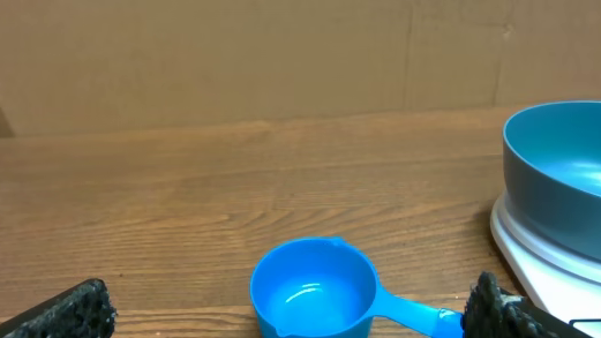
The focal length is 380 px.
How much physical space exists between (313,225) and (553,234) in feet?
0.666

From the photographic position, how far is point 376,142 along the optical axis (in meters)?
0.527

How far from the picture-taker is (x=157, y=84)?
0.592 m

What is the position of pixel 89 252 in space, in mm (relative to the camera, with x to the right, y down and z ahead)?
(-209, 82, 367)

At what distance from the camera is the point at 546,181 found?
0.833ft

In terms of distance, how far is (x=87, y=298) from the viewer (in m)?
0.084

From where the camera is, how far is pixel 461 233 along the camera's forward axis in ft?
1.170

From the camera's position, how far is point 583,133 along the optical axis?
13.59 inches

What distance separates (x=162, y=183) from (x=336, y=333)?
32.4cm

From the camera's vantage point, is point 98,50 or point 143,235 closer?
point 143,235

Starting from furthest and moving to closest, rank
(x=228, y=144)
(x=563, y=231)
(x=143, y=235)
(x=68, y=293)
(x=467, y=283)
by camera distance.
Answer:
(x=228, y=144) > (x=143, y=235) > (x=467, y=283) > (x=563, y=231) > (x=68, y=293)

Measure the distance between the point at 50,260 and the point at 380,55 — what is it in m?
0.500

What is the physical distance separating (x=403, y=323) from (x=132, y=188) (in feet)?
1.200

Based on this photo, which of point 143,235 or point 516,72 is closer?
point 143,235

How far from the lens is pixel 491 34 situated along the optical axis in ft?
1.846

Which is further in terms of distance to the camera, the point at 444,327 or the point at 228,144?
the point at 228,144

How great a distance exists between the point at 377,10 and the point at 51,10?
0.475 meters

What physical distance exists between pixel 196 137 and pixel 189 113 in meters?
0.062

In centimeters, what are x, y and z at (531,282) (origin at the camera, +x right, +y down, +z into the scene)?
(17.0, 8.3, 27.7)

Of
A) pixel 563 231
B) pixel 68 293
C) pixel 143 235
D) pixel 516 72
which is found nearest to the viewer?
pixel 68 293

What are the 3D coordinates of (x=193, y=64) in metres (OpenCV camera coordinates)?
(-0.166, -0.163, 0.577)

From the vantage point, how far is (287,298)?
0.292m

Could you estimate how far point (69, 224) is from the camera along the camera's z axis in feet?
1.338
